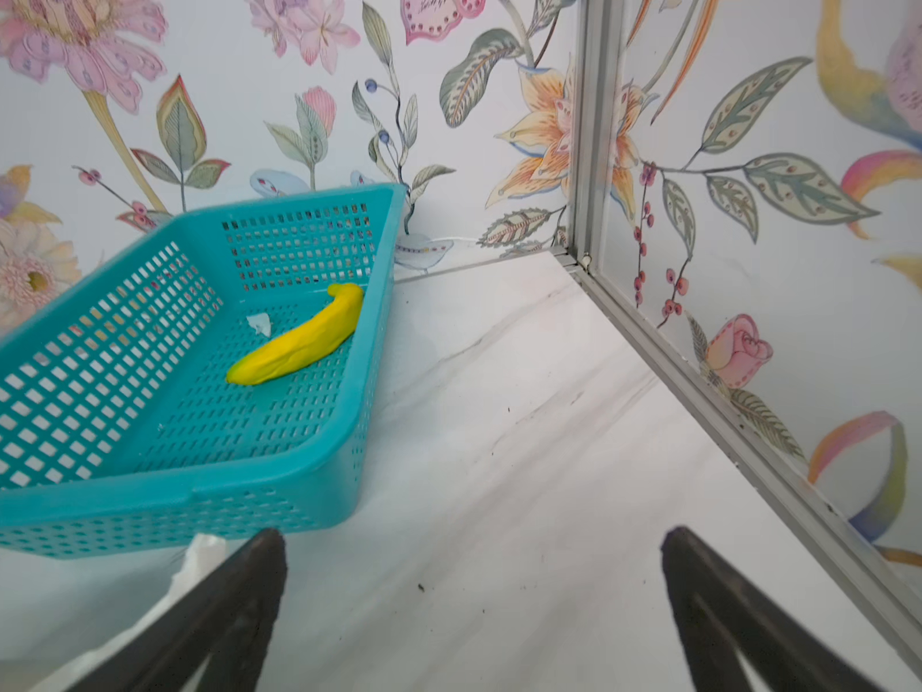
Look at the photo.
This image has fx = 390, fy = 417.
Q: What is the depth value of the yellow fruit? (Unit: m)
A: 0.357 meters.
Q: Estimate the left/right move needed to align the gripper with the yellow fruit. (Unit: m)
A: Left 0.133 meters.
